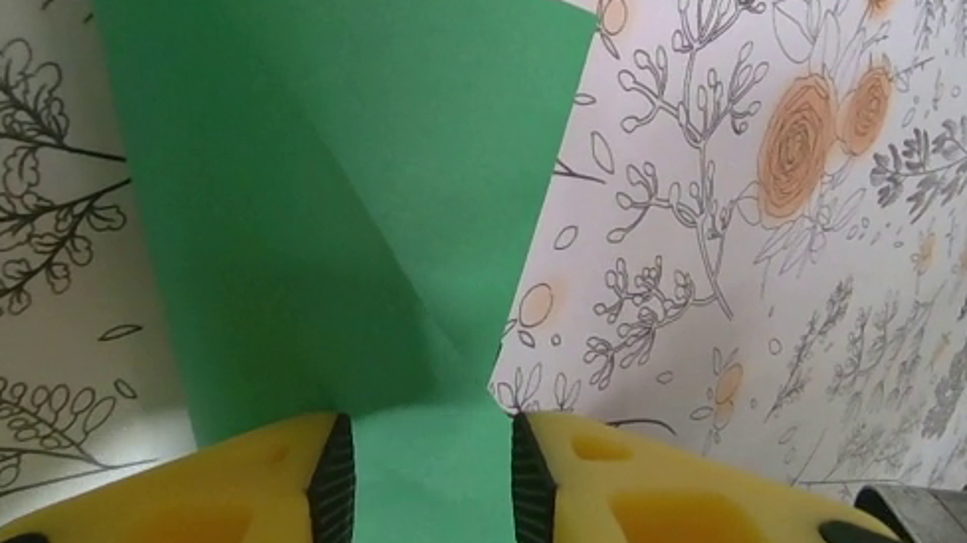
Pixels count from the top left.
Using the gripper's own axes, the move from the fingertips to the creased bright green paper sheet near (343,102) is 1 cm left, 4 cm up and 2 cm forward.
